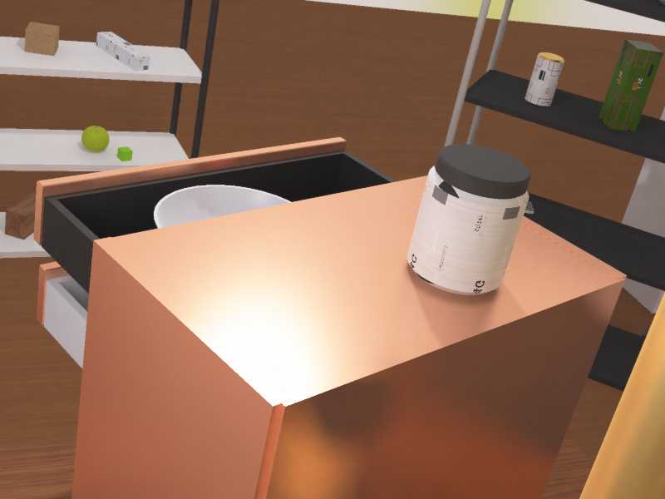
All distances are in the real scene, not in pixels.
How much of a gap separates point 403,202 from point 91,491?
39.5 cm

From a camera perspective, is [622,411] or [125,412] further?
[125,412]

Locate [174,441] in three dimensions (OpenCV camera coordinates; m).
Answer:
(-0.119, 0.144, 0.723)

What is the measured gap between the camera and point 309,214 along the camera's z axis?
0.878 metres

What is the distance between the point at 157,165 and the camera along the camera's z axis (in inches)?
37.39

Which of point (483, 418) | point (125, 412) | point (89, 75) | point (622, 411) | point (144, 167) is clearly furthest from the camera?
point (89, 75)

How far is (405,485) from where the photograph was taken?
0.787 m

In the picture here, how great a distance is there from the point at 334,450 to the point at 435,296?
0.167 m

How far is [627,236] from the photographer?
8.393ft

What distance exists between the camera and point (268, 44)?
4.586m

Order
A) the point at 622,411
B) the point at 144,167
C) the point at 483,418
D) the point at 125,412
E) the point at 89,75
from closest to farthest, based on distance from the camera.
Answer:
the point at 622,411
the point at 125,412
the point at 483,418
the point at 144,167
the point at 89,75

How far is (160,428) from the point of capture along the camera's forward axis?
0.735m

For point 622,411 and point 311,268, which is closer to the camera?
point 622,411

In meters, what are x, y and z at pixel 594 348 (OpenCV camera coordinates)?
(0.249, 0.094, 0.913)

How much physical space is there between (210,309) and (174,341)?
3.5 centimetres

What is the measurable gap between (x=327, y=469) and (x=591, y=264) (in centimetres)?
35.2

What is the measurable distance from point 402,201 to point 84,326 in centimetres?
32.4

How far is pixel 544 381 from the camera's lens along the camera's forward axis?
2.861 ft

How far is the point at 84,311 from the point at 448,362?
1.114 feet

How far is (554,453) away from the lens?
974mm

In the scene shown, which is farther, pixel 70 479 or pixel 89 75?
pixel 89 75

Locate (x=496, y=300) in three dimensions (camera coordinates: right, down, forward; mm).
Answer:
(137, 43, 801)

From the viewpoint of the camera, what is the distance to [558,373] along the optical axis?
88.4 cm
